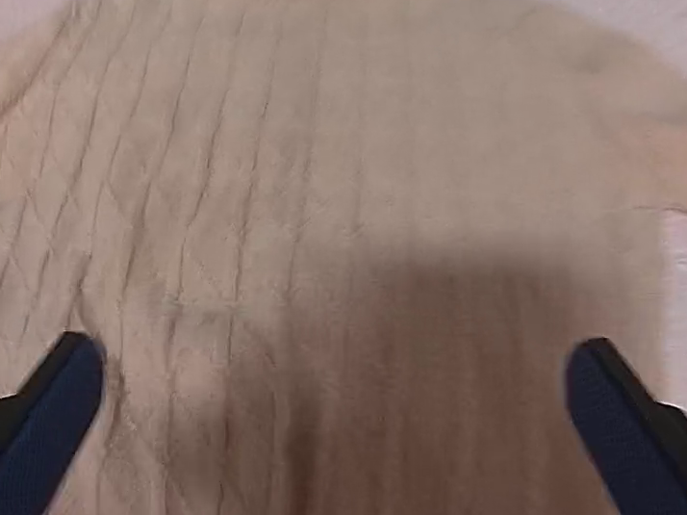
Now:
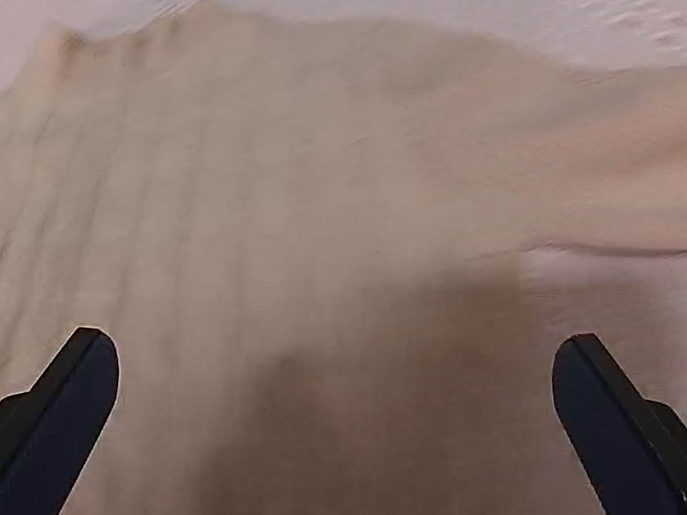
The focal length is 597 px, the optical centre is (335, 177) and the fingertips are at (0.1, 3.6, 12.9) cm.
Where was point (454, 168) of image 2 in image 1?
[614, 137]
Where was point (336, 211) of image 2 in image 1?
[534, 151]
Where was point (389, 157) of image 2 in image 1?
[570, 117]
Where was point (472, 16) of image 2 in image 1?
[612, 16]
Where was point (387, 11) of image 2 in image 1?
out of view
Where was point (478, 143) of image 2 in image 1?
[629, 123]
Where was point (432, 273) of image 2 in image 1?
[607, 214]
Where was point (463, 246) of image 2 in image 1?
[631, 197]
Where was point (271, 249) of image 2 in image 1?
[485, 171]
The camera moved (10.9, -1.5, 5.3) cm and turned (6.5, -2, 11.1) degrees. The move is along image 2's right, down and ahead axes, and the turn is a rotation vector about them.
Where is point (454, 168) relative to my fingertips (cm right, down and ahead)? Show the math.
In image 1: (614, 137)
Lens distortion: too large to triangulate
Estimated depth: about 25.1 cm
Right of the camera = (x - centre x) * depth / focal length = (454 - 335) * 25.1 / 597 = 5.0 cm
Down from the camera = (y - centre y) * depth / focal length = (168 - 177) * 25.1 / 597 = -0.4 cm
Offset = (right, down, depth) - fingertips = (5.0, -0.4, 25.1) - (0.1, 3.6, 12.9) = (4.9, -4.0, 12.2) cm
Would closing now pinch that exact spot? no
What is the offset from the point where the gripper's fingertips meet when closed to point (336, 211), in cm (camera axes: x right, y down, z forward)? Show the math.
In image 1: (534, 151)
Lens distortion: small
Corrected for the turn = (534, 151) rotated by (-6.5, 2, -11.1) degrees = (555, 178)
Disparity in x = 555 - 336 = 219 px
Pixels from centre = 555 - 335 = 220 px
Depth = (focal length * move right - pixels from centre * move ahead) / disparity = (597 * 10.9 - 220 * 5.3) / 219 = (6507.3 - 1166) / 219 = 5341.3 / 219 = 24.4 cm
Right of the camera = (x - centre x) * depth / focal length = (336 - 335) * 24.4 / 597 = 0.0 cm
Down from the camera = (y - centre y) * depth / focal length = (211 - 177) * 24.4 / 597 = 1.4 cm
Offset = (right, down, depth) - fingertips = (0.0, 1.4, 24.4) - (0.1, 3.6, 12.9) = (-0.1, -2.2, 11.5) cm
Would closing now pinch that exact spot? no
